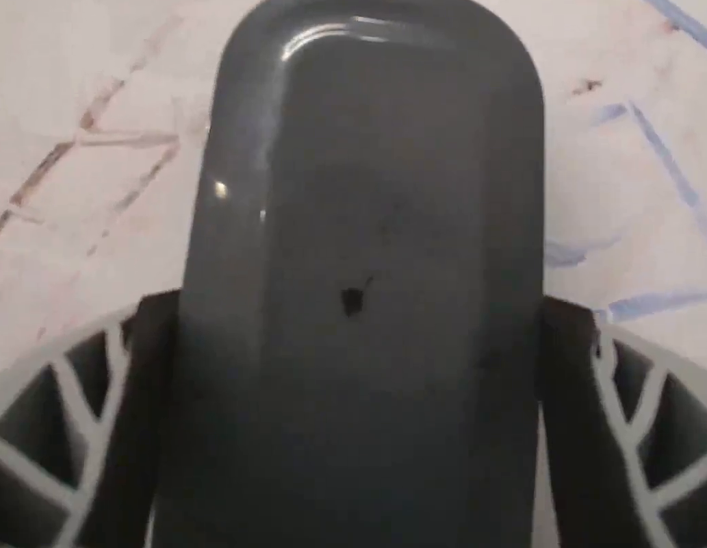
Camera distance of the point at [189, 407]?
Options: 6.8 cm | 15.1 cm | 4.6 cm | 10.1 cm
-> 10.1 cm
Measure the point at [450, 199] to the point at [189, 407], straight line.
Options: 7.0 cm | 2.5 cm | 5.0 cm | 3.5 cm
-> 5.0 cm
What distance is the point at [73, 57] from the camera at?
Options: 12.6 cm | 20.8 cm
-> 12.6 cm
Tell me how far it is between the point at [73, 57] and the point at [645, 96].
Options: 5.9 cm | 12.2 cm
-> 12.2 cm
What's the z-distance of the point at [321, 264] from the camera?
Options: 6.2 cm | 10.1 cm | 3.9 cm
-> 10.1 cm
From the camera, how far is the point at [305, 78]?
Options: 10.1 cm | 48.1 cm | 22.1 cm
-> 10.1 cm
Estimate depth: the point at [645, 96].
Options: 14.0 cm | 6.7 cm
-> 14.0 cm
